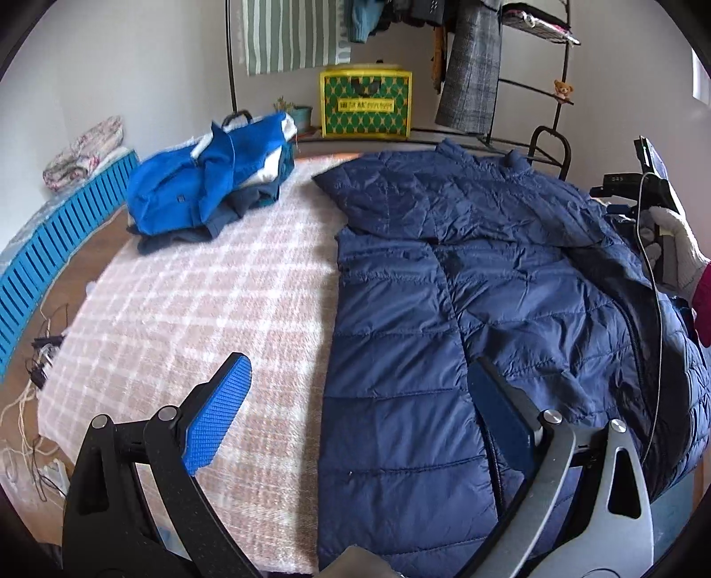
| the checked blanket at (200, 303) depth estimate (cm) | 27.3 |
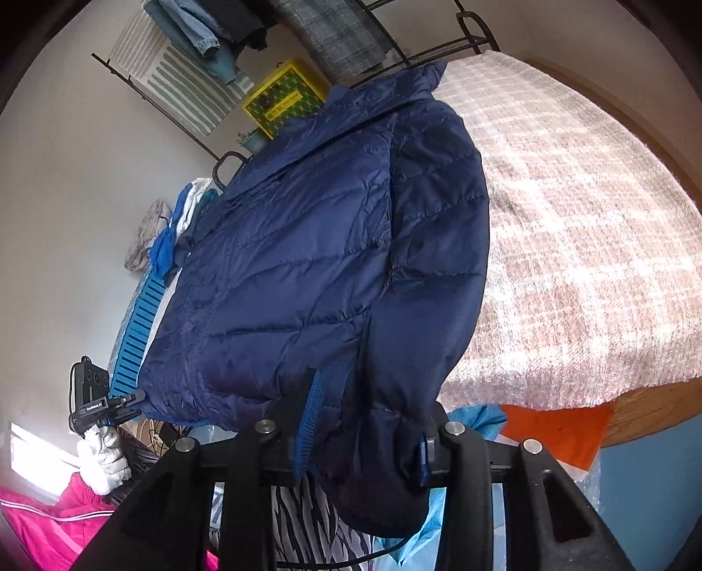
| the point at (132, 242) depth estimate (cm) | 184.6 |
